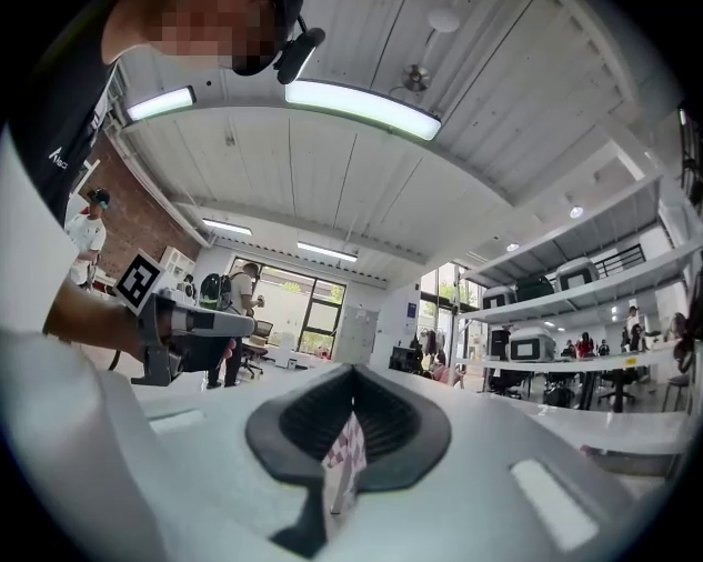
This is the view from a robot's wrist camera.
Query: Is the spot at pixel 242,198 farther from the camera than the spot at pixel 375,173? Write 1 for yes and 0 for no.
Result: 1
Query: Please tell me the depth of the spot at pixel 229,262 as seen from the camera. I need it in metres.
Result: 4.0
Query: What's the z-distance of the spot at pixel 282,206 from the camera, in metres?
Result: 2.8
Query: Judging by depth only, is the spot at pixel 506,313 nearer to the viewer than the spot at pixel 501,283? Write 1 for yes and 0 for no.
Result: 1
Query: the spot at pixel 478,233 further than 5.2 m from cam
Write 1 for yes and 0 for no.
Result: 0
Query: Could you work out the distance between the spot at pixel 501,283 and the spot at pixel 375,173, in metres?
Result: 2.0
Query: Distance between the spot at pixel 282,206 and the spot at pixel 506,313 please
I need it in metres.
Result: 3.4
